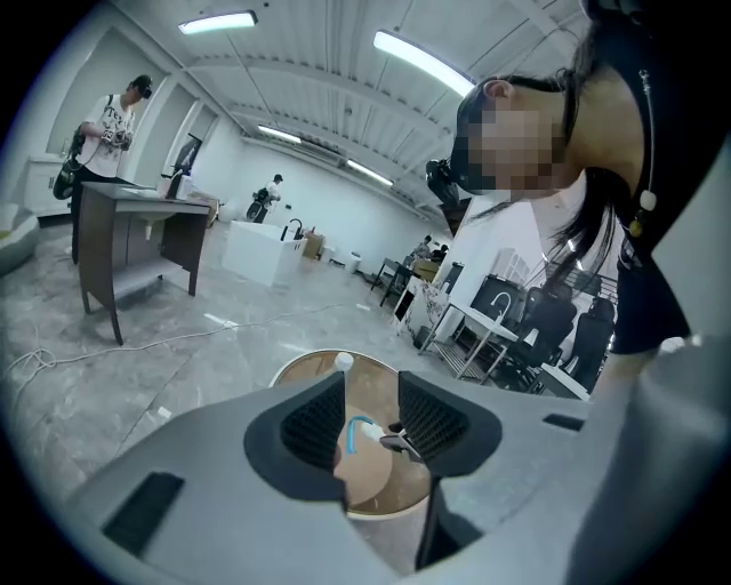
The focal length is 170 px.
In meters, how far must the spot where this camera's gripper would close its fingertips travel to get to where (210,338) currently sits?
1.251

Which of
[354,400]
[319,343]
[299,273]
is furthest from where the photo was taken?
[299,273]

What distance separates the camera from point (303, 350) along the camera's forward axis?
1.201m

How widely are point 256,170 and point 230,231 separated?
3.603m

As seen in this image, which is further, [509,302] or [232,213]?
[232,213]

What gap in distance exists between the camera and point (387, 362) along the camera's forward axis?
1.535 m

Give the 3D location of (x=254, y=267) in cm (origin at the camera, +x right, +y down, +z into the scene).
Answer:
(-130.3, -23.7, 176.4)

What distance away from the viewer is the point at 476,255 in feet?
6.484

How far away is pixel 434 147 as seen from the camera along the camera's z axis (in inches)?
83.58

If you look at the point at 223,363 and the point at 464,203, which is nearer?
the point at 223,363

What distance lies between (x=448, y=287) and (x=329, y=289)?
5.895ft

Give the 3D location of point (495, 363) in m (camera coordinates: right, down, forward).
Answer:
(1.247, 0.740, 1.389)

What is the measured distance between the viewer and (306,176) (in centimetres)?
403.7

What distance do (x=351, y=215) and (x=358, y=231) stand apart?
48.5 centimetres

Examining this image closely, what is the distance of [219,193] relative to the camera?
3.603 meters

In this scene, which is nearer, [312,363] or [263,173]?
[312,363]

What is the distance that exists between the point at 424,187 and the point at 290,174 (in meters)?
3.481

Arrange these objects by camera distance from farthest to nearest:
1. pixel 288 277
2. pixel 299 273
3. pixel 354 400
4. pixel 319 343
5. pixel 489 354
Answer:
pixel 299 273
pixel 288 277
pixel 489 354
pixel 319 343
pixel 354 400

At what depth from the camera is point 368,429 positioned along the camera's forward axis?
389 millimetres

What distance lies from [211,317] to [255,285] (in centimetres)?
79.2

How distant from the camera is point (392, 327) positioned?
94.58 inches

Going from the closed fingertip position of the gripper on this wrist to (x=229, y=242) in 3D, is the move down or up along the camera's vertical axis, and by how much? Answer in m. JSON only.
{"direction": "up", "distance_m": 0.581}

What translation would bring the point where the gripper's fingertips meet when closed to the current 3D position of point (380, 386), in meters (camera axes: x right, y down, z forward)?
(0.051, 0.389, 0.603)

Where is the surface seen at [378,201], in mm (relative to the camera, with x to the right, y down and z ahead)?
(304, -2460, 4566)

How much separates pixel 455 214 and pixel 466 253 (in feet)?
4.678

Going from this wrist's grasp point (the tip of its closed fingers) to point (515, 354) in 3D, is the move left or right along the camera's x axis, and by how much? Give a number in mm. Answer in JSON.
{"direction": "right", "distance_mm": 1388}

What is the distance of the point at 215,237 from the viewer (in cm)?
244.0
